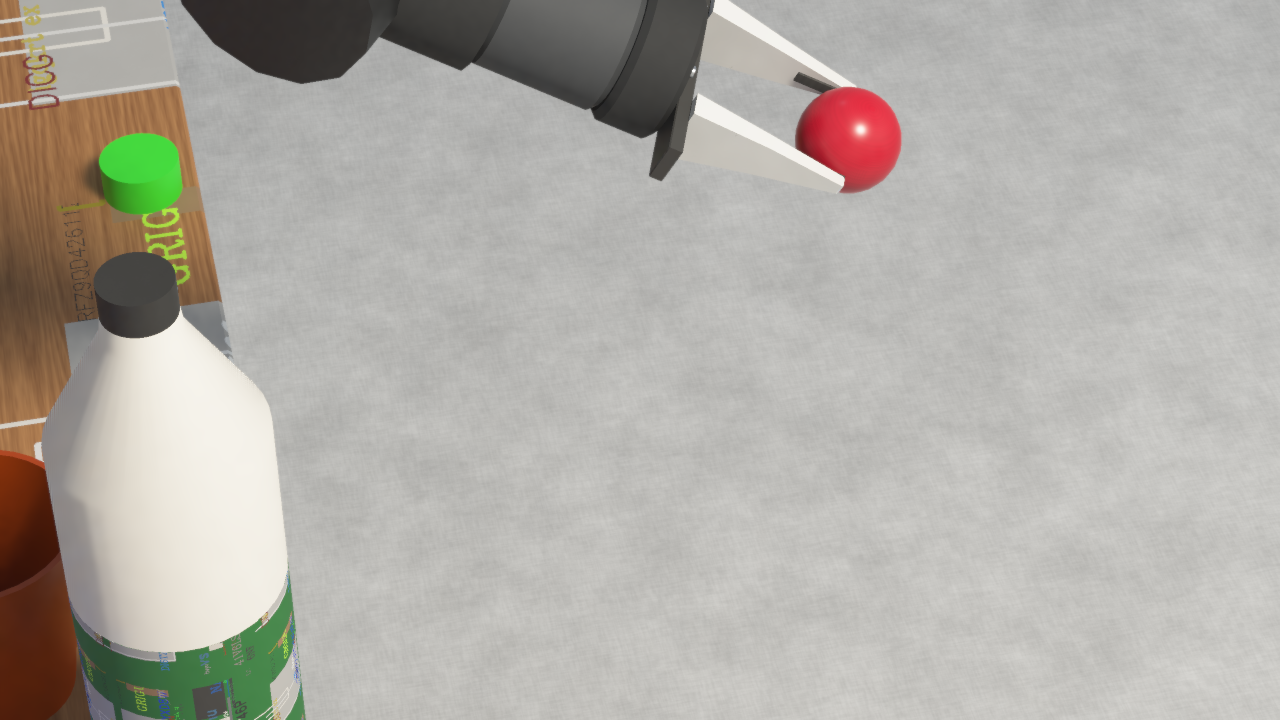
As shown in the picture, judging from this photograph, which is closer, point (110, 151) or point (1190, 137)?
point (110, 151)

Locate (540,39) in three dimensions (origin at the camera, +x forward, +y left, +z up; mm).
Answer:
(1203, 38, 123)

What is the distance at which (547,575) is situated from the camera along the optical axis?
7.981 ft

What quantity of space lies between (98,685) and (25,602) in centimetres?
8.7

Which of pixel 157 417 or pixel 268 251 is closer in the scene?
pixel 157 417

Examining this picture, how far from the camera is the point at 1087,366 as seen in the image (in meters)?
2.60

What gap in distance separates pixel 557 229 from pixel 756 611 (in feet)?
1.55

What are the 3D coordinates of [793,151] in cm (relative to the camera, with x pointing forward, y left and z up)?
(123.5, -6.0, 8.2)

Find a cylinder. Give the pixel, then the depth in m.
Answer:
(140,173), 1.644 m

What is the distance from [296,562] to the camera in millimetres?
2442

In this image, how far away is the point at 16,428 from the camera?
1.54 m

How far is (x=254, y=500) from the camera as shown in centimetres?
119.8

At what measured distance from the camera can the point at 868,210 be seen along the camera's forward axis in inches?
108.21

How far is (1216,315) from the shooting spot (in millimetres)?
2650

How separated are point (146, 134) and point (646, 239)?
42.76 inches

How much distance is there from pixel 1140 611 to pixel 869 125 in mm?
1234

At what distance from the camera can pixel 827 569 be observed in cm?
243.7
